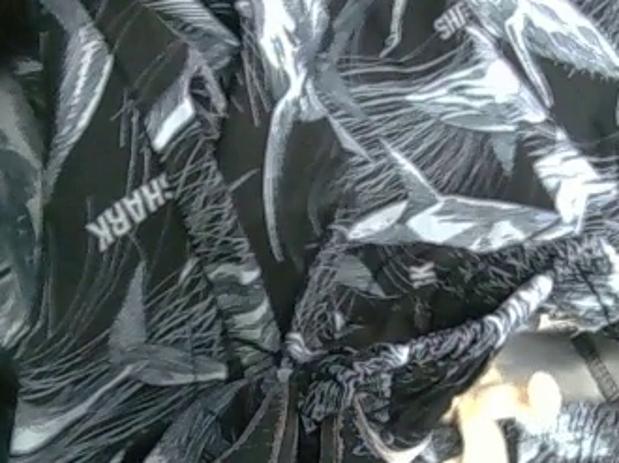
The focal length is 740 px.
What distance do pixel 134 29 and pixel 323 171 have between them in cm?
6.9

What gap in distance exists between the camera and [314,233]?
0.729 feet

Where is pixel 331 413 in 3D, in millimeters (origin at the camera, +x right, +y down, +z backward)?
(4, 31, -123)

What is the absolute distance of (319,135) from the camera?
230mm

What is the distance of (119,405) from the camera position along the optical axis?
0.189 meters

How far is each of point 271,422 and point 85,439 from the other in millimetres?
92

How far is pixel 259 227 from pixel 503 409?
0.344 feet

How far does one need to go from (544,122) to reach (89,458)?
20.1 centimetres

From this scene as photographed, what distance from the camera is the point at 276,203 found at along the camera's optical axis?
21.7 cm

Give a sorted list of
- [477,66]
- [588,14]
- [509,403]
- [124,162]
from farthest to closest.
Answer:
[588,14], [477,66], [509,403], [124,162]

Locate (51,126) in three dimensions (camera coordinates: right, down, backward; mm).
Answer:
(-59, -24, -177)

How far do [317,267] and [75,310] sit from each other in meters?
0.070

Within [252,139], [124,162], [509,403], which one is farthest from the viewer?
[509,403]

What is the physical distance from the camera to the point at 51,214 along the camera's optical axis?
0.585 ft

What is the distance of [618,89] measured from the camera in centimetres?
30.3

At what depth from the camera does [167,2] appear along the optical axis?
20.8 cm

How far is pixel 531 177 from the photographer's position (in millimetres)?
271

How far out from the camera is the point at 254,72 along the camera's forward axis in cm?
21.7

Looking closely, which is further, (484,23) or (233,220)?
(484,23)

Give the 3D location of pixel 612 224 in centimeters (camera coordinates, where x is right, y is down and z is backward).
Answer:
(11.4, -0.3, -27.1)

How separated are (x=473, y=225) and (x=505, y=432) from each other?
72 millimetres

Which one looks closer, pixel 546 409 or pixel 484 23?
pixel 546 409

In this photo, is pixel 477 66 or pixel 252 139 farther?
pixel 477 66
